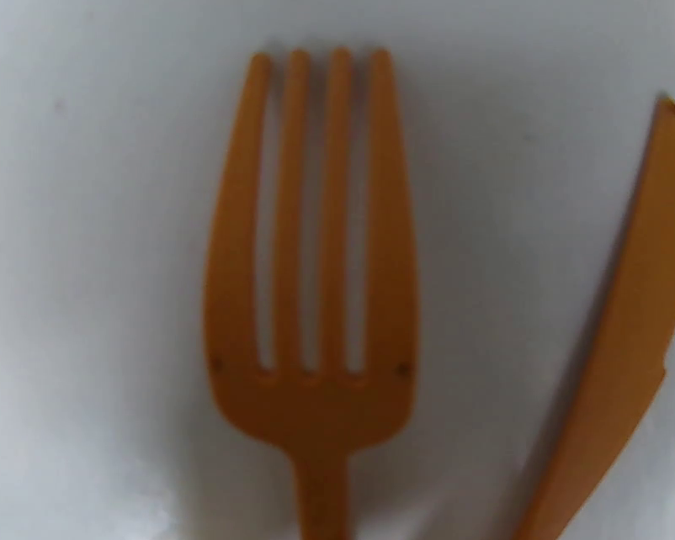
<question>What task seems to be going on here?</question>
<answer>It may be handling or sorting cutlery laid on a pale surface, though no action is clearly visible.</answer>
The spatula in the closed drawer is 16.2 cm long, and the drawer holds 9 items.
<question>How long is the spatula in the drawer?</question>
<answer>16.2 cm</answer>
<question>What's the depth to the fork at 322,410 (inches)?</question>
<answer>2.8 in</answer>
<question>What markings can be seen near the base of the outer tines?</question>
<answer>There is a small dark spot on each side.</answer>
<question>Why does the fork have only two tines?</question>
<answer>It actually has four tines, not two.</answer>
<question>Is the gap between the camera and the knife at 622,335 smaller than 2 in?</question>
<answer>no</answer>
